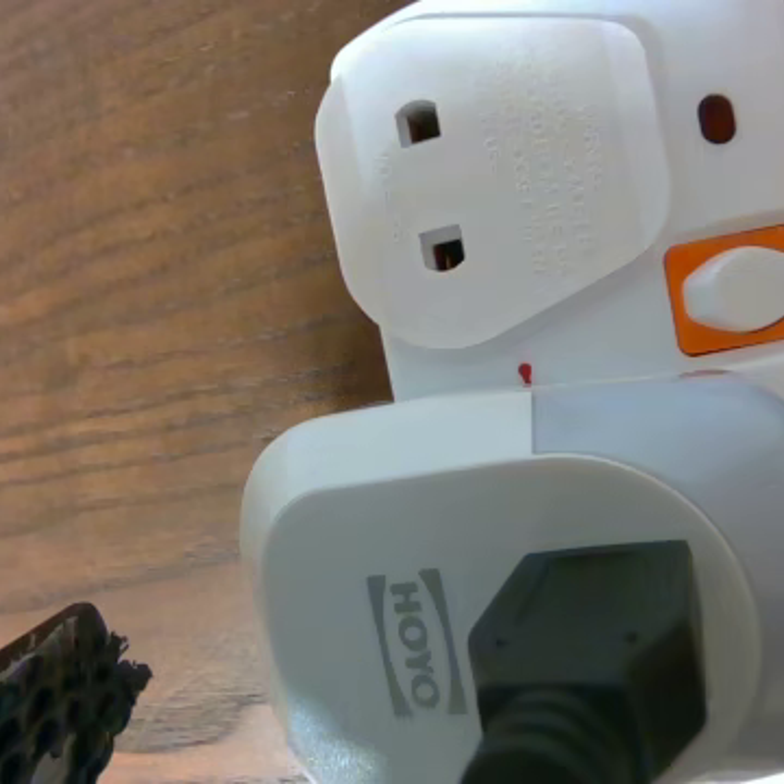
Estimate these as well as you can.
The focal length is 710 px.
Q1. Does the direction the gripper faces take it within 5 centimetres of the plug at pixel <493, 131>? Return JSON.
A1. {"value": false}

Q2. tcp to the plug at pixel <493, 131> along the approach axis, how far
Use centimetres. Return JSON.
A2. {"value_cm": 3.1}

